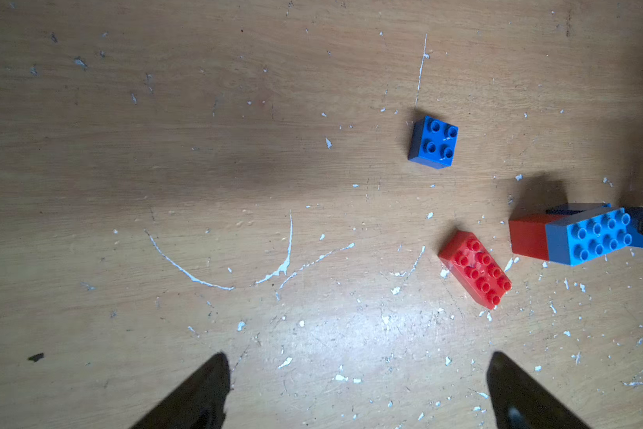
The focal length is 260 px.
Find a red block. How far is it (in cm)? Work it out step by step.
Location: (465, 257)
Edge pixels: (450, 239), (500, 297)
Span in pixels = √((500 − 450)² + (297 − 239)²) = 77 px
True span ≈ 6.7 cm
Distance from the camera = focal length × true span ÷ span in pixels = 260 × 6.7 ÷ 77 = 22.6 cm
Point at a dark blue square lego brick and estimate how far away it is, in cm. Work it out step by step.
Location: (434, 136)
Edge pixels: (412, 138), (455, 147)
Span in pixels = √((455 − 412)² + (147 − 138)²) = 44 px
True span ≈ 3.7 cm
Distance from the camera = focal length × true span ÷ span in pixels = 260 × 3.7 ÷ 44 = 21.9 cm
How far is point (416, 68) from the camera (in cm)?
23.2
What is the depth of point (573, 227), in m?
0.214
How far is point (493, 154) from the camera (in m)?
0.258
